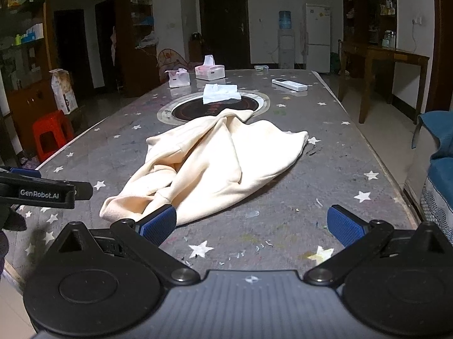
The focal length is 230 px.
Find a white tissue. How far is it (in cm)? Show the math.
Pixel: (215, 92)
Endpoints: (203, 94), (237, 90)
Apparent size = √((237 − 203)² + (94 − 90)²) = 34 px
Actual size ≈ 11.1 cm
Distance = focal length × actual size / apparent size = 230 × 11.1 / 34 = 75.1 cm
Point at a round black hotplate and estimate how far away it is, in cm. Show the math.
Pixel: (189, 110)
Endpoints: (172, 112), (254, 99)
Apparent size = √((254 − 172)² + (112 − 99)²) = 83 px
Actual size ≈ 23.5 cm
Distance = focal length × actual size / apparent size = 230 × 23.5 / 83 = 65.1 cm
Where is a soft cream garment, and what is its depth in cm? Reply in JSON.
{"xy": [200, 167], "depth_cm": 31.0}
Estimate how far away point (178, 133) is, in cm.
39.9
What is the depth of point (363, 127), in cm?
211.1
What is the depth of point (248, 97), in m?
0.694
